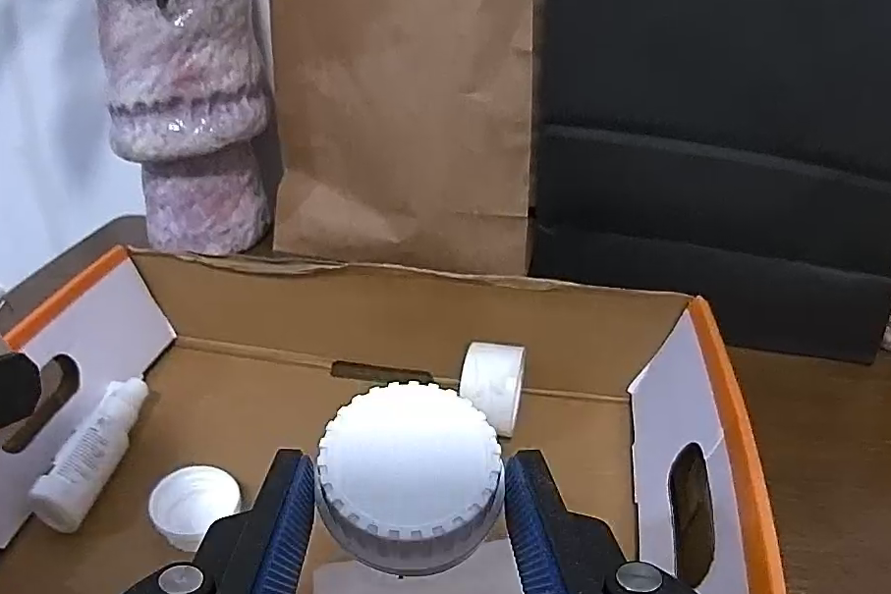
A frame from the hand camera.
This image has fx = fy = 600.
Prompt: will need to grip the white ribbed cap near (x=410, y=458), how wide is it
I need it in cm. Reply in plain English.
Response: To grasp the white ribbed cap near (x=410, y=458), the gripper must open about 3.5 centimeters.

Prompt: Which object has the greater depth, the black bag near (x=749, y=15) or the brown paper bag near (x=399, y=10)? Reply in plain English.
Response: Between the black bag near (x=749, y=15) and the brown paper bag near (x=399, y=10), the one lying at greater depth is the brown paper bag.

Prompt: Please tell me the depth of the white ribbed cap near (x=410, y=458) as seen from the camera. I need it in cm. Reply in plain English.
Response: Judging by eye, the white ribbed cap near (x=410, y=458) is 11.6 centimeters from the camera.

